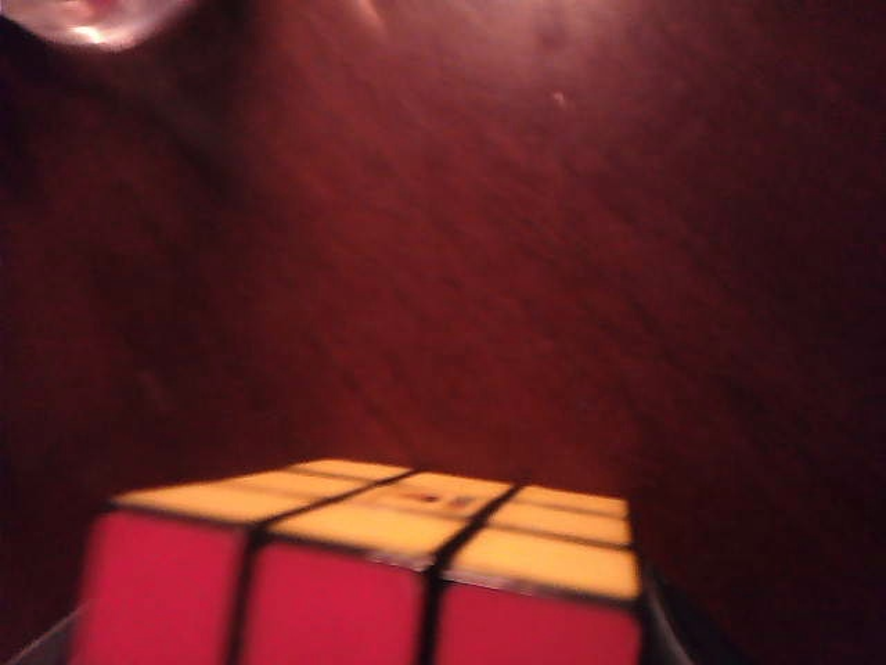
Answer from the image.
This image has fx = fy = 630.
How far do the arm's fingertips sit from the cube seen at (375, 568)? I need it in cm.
3.9
